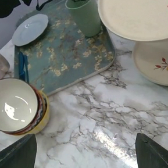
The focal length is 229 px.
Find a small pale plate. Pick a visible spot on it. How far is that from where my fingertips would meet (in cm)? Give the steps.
Where the fingertips would meet: at (85, 139), depth ≈ 14.9 cm
Small pale plate: at (30, 29), depth ≈ 79.5 cm
Forward = object depth - fingertip depth = 79.5 - 14.9 = 64.6 cm
Right of the fingertips ≈ -21.8 cm
Down from the fingertips ≈ -29.7 cm
Distance = sqrt(forward^2 + right^2 + down^2) = sqrt(64.6^2 + (-21.8)^2 + (-29.7)^2) = 74.4 cm
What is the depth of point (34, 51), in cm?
73.4
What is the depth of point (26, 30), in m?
0.803
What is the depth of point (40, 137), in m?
0.543
